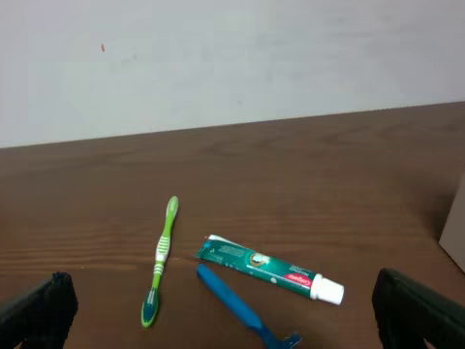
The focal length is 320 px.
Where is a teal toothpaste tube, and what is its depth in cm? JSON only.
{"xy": [221, 251], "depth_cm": 31.6}
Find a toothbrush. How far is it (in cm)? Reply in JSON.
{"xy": [150, 303], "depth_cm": 27.4}
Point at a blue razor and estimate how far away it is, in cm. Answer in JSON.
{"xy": [215, 284], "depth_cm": 28.1}
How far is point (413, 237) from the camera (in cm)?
31.9
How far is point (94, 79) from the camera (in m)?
0.560
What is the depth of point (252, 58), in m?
0.542
